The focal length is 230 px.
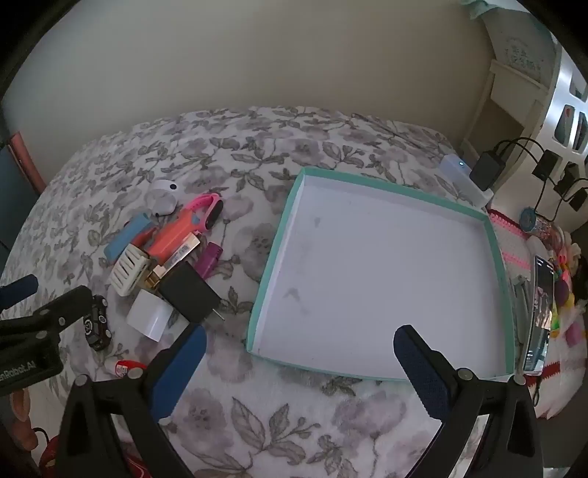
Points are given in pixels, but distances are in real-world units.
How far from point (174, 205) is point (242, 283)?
16.2 cm

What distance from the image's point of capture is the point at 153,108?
47.1 cm

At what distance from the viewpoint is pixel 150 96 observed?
1.440ft

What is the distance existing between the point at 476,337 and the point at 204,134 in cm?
58.0

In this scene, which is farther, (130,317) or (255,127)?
(255,127)

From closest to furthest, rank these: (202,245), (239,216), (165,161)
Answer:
(202,245), (239,216), (165,161)

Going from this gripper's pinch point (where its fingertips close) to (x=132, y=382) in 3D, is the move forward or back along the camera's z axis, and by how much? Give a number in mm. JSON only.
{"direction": "back", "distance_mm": 75}

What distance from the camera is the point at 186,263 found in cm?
19.7

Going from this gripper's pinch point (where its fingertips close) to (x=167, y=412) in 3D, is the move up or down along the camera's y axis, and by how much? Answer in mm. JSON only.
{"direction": "down", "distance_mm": 21}

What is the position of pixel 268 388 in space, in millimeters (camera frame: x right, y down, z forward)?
(-27, 117, 181)

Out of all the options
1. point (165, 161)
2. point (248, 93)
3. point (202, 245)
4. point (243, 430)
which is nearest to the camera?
point (243, 430)

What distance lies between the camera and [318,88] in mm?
437

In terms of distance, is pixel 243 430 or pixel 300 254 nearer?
pixel 243 430

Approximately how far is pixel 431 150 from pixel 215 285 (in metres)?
0.484

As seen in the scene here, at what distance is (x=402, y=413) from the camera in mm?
163

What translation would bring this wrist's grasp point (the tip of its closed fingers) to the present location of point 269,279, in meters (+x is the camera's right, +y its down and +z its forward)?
(-0.028, -0.017, 0.080)

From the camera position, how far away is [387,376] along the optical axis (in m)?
0.183

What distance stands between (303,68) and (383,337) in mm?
575

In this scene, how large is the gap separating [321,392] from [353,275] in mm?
124

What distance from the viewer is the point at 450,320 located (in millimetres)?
208

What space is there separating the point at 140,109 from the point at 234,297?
714 millimetres

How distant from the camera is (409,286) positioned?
0.752 ft

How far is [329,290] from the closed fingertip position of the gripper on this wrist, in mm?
103

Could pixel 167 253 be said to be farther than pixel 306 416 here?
Yes

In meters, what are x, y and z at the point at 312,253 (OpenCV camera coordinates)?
(0.016, -0.007, 0.250)

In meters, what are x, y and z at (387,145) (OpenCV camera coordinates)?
(0.173, -0.220, 0.374)

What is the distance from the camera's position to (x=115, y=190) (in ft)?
1.062
